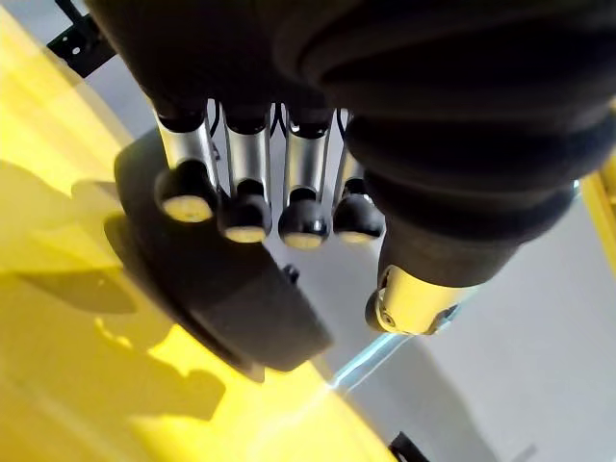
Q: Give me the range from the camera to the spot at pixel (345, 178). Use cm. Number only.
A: 14.9
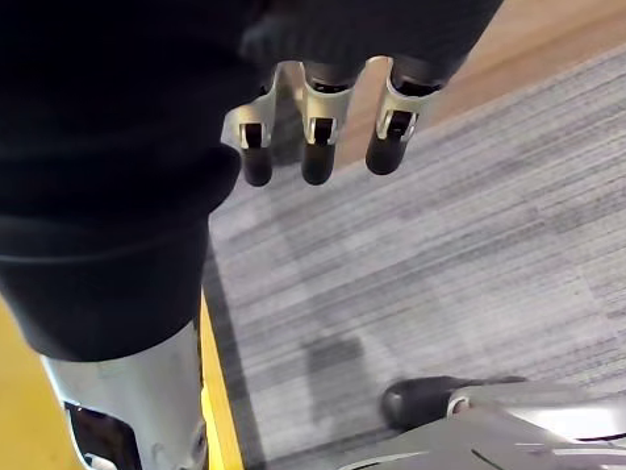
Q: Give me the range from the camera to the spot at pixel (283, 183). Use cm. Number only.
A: 71.5
